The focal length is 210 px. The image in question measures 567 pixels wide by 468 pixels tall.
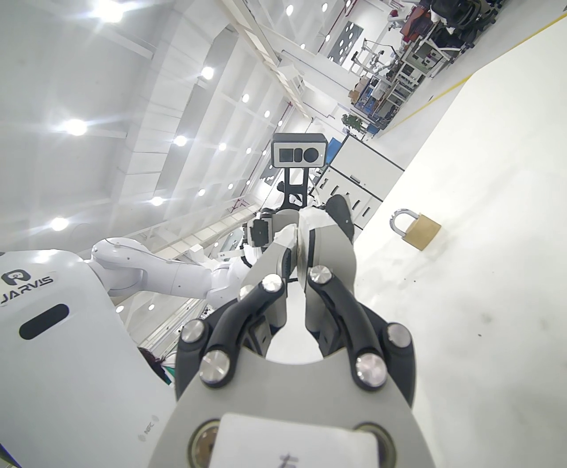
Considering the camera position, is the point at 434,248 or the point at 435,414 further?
the point at 434,248

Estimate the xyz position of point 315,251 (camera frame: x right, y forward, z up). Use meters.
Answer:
(0.014, 0.100, -0.014)

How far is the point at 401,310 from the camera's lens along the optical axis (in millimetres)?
252

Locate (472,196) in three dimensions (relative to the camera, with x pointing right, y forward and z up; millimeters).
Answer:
(228, 252, 31)

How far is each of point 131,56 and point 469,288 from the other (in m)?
3.706

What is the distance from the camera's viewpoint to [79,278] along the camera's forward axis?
0.370 metres

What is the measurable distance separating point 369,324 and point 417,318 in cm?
20.2

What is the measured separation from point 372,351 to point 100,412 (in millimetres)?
458

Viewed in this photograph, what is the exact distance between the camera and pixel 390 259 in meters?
0.357

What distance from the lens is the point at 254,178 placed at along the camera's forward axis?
20.292 ft

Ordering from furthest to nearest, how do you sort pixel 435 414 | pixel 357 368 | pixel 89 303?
pixel 89 303
pixel 435 414
pixel 357 368

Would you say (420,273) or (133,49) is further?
(133,49)

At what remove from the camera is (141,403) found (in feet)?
1.111

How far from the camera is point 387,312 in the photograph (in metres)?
0.277

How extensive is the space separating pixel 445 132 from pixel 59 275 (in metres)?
0.802

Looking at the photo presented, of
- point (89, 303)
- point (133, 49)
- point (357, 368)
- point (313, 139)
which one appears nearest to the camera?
point (357, 368)

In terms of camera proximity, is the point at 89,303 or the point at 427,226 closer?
the point at 427,226

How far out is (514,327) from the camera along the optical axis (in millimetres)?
131

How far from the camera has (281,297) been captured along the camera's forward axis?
8.2cm

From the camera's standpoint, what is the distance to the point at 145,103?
2.836m

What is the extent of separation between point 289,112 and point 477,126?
6.325 meters

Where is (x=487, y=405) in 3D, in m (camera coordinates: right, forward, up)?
(0.125, 0.117, -0.115)

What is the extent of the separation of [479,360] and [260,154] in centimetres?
633.6
